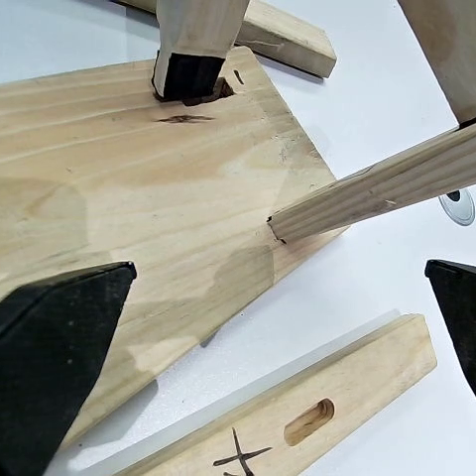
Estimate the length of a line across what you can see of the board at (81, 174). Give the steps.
True size ≈ 14.7 cm
Opposite edges: (11, 84), (206, 336)
Apparent size = sqrt((206 - 11)^2 + (336 - 84)^2) = 319 px
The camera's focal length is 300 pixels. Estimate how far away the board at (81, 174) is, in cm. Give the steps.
Distance from the camera = focal length * true size / apparent size = 300 * 14.7 / 319 = 13.8 cm
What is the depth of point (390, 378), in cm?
18.6
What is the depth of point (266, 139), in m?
0.20
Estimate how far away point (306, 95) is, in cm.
26.8
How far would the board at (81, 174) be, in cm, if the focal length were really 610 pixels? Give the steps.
Distance from the camera = focal length * true size / apparent size = 610 * 14.7 / 319 = 28.1 cm
